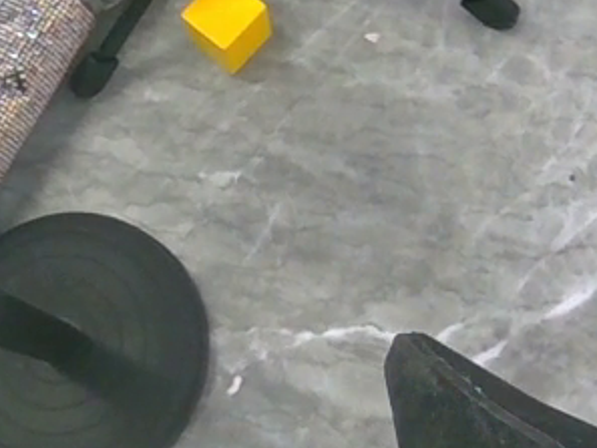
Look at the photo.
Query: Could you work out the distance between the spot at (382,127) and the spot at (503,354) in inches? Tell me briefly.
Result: The distance of the spot at (382,127) from the spot at (503,354) is about 3.9 inches.
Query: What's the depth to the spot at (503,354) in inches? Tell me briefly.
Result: Looking through the camera, the spot at (503,354) is about 13.3 inches away.
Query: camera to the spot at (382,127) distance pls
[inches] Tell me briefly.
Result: The z-distance from the camera to the spot at (382,127) is 14.3 inches.
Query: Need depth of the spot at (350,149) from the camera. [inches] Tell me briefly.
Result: From where the picture was taken, the spot at (350,149) is about 14.2 inches away.
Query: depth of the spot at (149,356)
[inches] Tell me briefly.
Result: In this image, the depth of the spot at (149,356) is roughly 13.0 inches.
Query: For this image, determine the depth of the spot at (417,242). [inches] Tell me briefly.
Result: The camera sees the spot at (417,242) at a depth of 13.8 inches.
